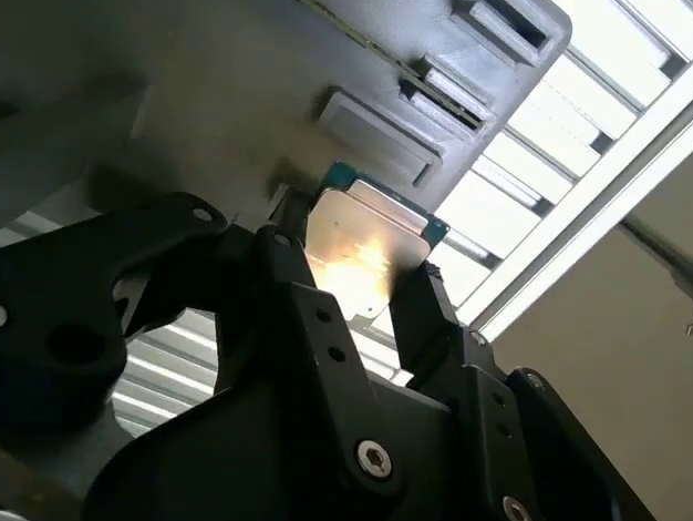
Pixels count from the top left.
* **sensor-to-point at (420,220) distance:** 14 cm
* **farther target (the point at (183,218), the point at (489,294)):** the point at (489,294)
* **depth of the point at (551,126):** 21 cm
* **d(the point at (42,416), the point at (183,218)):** 6 cm
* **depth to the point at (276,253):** 11 cm
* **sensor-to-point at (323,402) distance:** 7 cm
